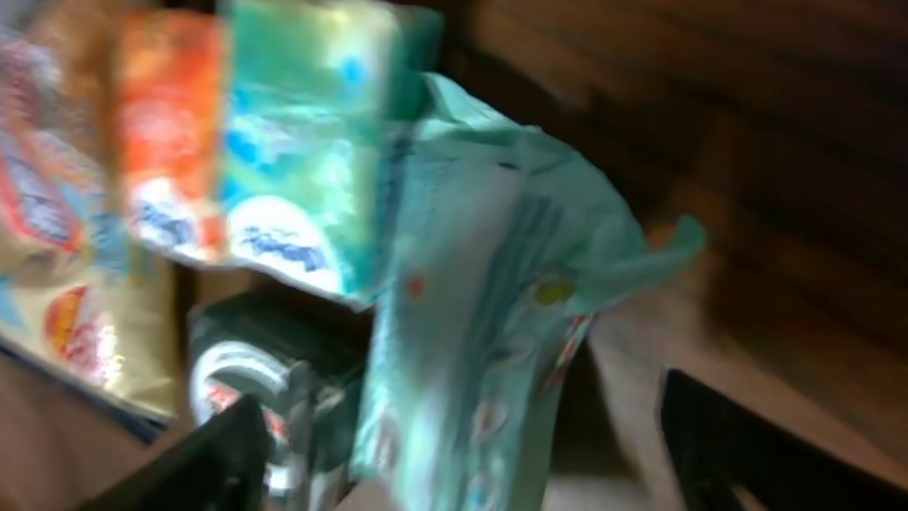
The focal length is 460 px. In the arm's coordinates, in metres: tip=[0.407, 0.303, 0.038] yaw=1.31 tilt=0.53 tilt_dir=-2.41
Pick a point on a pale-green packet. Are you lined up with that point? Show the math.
Pale-green packet: pixel (483, 284)
Going straight down, the gripper lands at: (461, 409)
Offset right in the picture ≈ 0.006 m
Offset up in the picture ≈ 0.028 m
Picture right, in the arm's axes = (cos(yaw), sin(yaw)) = (cos(1.31), sin(1.31)) = (0.258, 0.966)
Picture up, in the arm's axes = (-sin(yaw), cos(yaw)) = (-0.966, 0.258)
Move = offset right × picture right + offset up × picture up = 0.006 × (0.258, 0.966) + 0.028 × (-0.966, 0.258) = (-0.025, 0.013) m
Goal = tip + move = (0.407, 0.303) + (-0.025, 0.013) = (0.382, 0.316) m
Length of the move = √((-0.025)² + 0.013²) = 0.028 m
Lined up (within 0.02 m)? 0.028 ≥ 0.02, so no
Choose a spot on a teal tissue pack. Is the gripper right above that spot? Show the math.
Teal tissue pack: pixel (307, 156)
Going straight down, the gripper lands at: (461, 409)
Offset right in the picture ≈ -0.043 m
Offset up in the picture ≈ 0.055 m
Picture right, in the arm's axes = (cos(yaw), sin(yaw)) = (cos(1.31), sin(1.31)) = (0.258, 0.966)
Picture up, in the arm's axes = (-sin(yaw), cos(yaw)) = (-0.966, 0.258)
Move = offset right × picture right + offset up × picture up = -0.043 × (0.258, 0.966) + 0.055 × (-0.966, 0.258) = (-0.064, -0.027) m
Goal = tip + move = (0.407, 0.303) + (-0.064, -0.027) = (0.343, 0.276) m
Length of the move = √((-0.064)² + (-0.027)²) = 0.069 m
Lined up (within 0.02 m)? 0.069 ≥ 0.02, so no
